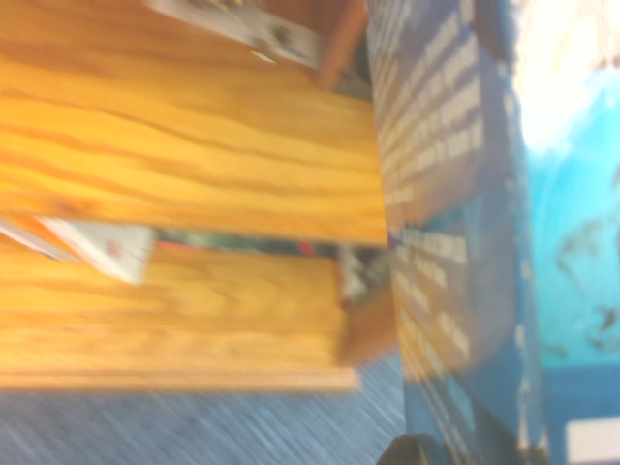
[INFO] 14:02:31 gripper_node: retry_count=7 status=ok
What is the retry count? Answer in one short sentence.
The retry count is 7.

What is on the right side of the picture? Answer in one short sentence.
It is a blue box with pale printed text on its side.

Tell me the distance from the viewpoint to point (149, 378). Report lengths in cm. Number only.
82.1

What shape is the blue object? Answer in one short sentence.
It is rectangular and box-shaped.

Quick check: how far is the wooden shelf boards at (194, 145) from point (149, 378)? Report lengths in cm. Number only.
41.9

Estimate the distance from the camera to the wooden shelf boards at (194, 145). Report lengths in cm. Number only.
53.8

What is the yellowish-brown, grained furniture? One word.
Shelf

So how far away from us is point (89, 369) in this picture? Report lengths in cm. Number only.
79.9

